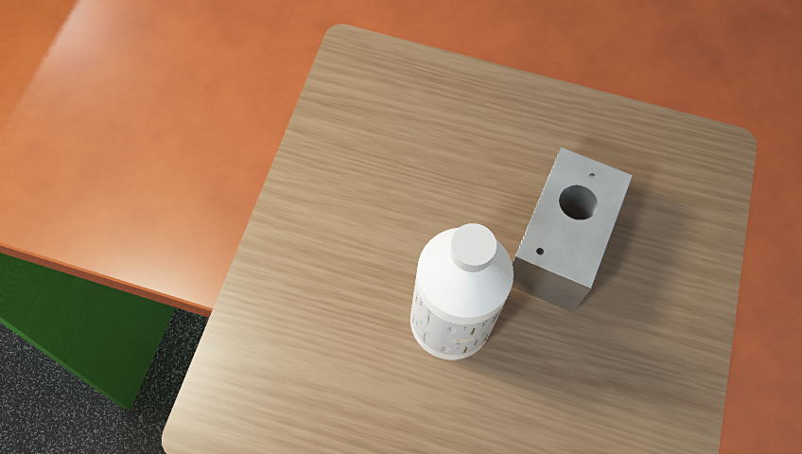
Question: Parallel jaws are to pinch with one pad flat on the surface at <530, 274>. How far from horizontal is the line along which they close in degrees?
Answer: 0

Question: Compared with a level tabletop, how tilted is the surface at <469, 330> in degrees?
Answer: 90

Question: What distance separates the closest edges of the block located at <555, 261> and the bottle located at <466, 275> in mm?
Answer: 23

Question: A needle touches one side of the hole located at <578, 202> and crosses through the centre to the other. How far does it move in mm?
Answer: 32

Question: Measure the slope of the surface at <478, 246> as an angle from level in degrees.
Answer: 0

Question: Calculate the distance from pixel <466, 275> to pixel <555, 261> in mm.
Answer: 125

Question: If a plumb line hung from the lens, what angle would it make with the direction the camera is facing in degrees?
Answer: 24

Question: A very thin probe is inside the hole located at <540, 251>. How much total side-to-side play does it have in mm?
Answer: 6

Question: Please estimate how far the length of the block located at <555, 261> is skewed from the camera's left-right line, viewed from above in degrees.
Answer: 66

